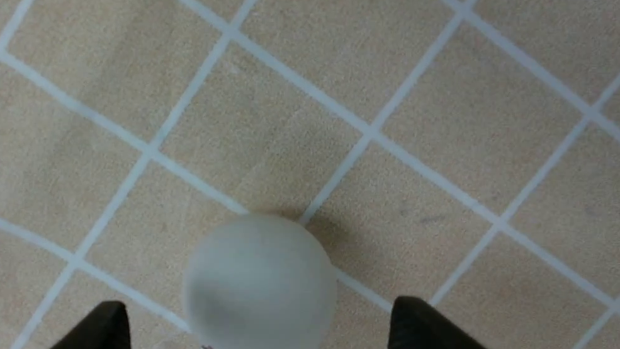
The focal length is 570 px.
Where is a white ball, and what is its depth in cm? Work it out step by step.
Location: (258, 293)
Edges: (184, 283), (335, 303)
Size in the image = sqrt((335 - 184)^2 + (303 - 283)^2) = 152 px
Actual size ≈ 4.5 cm
Distance from the camera = focal length * actual size / size in the image = 570 * 4.5 / 152 = 16.9 cm
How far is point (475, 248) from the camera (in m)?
0.172
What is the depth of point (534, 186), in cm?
16.8
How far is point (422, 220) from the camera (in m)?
0.169
